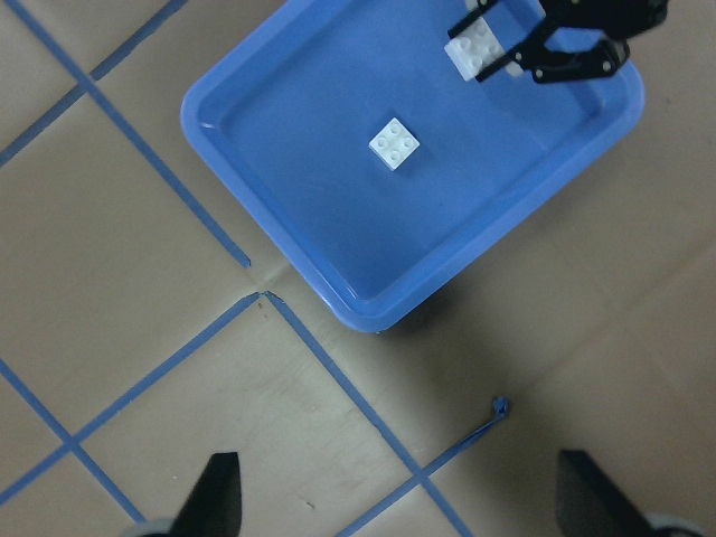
From the lens, the surface at <404, 258> is about 19.2 inches away.
The image puts the surface at <262, 229> at a depth of 19.0 inches.
The camera depth at the surface at <533, 365> is 19.8 inches.
Measured from the camera, the surface at <184, 33> is 18.3 inches away.
The surface at <232, 81> lies at roughly 17.5 inches from the camera.
The segment joining the surface at <212, 413> and the surface at <232, 81> has a length of 12.2 inches.
